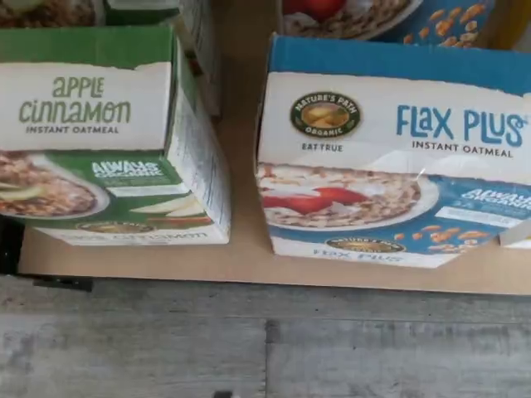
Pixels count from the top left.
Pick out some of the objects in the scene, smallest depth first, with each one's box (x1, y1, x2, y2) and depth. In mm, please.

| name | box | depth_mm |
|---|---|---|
| blue oatmeal box | [256, 36, 531, 268] | 202 |
| green oatmeal box | [0, 26, 231, 245] | 212 |
| blue oatmeal box | [277, 0, 520, 47] | 307 |
| green oatmeal box | [104, 0, 222, 116] | 316 |

